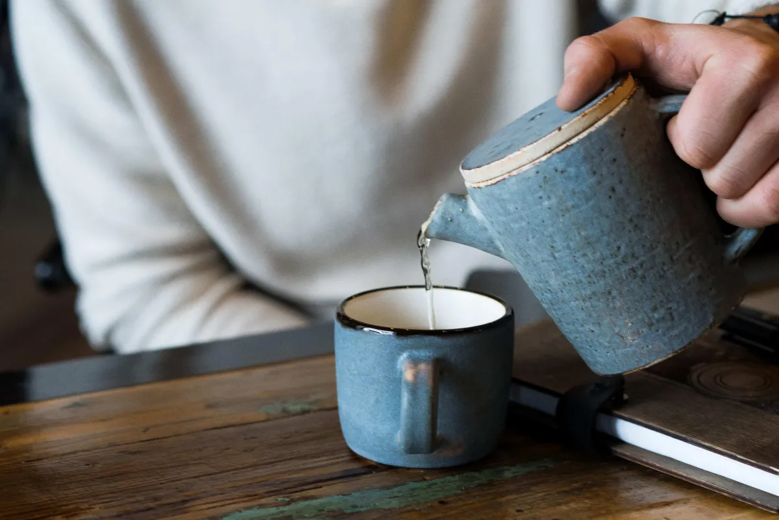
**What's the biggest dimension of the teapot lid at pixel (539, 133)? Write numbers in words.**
Eighty-seven millimetres.

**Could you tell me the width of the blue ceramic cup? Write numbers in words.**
Ninety-five millimetres.

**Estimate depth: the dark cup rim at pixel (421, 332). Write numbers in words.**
Five hundred forty-one millimetres.

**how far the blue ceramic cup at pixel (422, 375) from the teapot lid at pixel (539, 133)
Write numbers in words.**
One hundred twenty-four millimetres.

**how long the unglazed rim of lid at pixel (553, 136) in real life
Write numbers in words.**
Eighty-six millimetres.

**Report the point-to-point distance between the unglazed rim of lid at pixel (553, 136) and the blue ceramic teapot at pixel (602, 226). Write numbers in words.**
Forty-seven millimetres.

